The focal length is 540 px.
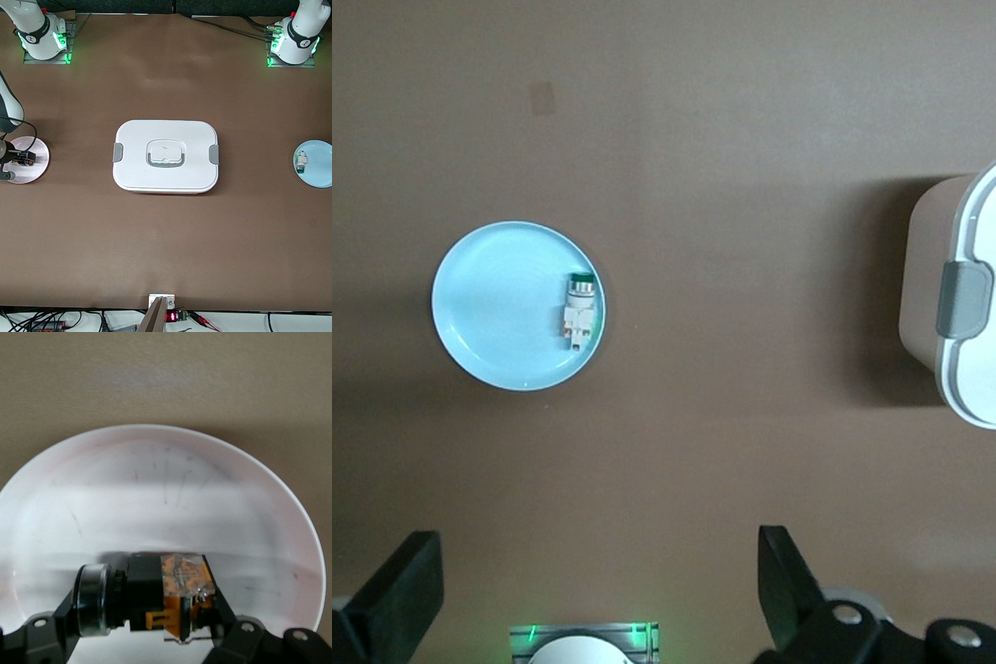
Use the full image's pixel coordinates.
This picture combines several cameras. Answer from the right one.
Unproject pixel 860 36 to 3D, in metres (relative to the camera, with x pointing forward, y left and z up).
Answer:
(0.535, -0.193, 0.290)

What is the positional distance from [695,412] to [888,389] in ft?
0.744

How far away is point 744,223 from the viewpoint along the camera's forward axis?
22.64 inches

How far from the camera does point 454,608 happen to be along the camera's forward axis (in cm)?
67.8

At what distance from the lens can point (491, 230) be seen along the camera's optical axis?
552 millimetres

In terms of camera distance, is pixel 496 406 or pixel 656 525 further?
pixel 656 525

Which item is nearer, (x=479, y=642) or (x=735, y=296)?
(x=735, y=296)

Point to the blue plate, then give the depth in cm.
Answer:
(487,311), 57.8 cm

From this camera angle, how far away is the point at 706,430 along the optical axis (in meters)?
0.633

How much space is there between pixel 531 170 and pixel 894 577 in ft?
2.193

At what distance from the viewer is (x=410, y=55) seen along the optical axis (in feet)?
1.681

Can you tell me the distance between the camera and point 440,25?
50.8 centimetres

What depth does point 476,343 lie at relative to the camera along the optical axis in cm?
58.6

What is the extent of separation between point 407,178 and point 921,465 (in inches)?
26.48

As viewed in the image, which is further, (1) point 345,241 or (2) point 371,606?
(1) point 345,241

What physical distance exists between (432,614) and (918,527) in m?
0.686

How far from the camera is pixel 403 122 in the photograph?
0.527 m

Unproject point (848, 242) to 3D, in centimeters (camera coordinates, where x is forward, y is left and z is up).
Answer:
(58.7, -19.8, 9.6)
